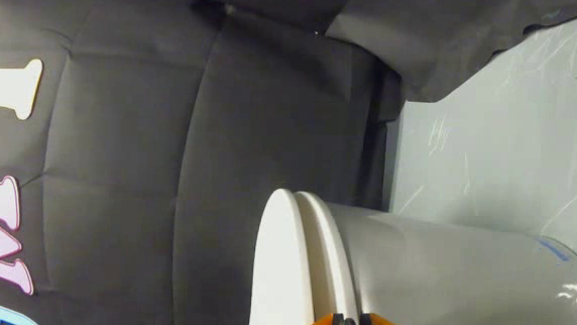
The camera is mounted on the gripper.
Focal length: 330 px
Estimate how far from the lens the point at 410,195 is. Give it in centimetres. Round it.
Its depth is about 71 cm.
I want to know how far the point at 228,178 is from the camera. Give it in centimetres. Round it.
Looks like 72 cm.
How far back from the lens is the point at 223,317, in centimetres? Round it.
Close to 73 cm.
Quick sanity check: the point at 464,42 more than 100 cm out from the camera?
no
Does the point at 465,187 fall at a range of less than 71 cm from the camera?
yes
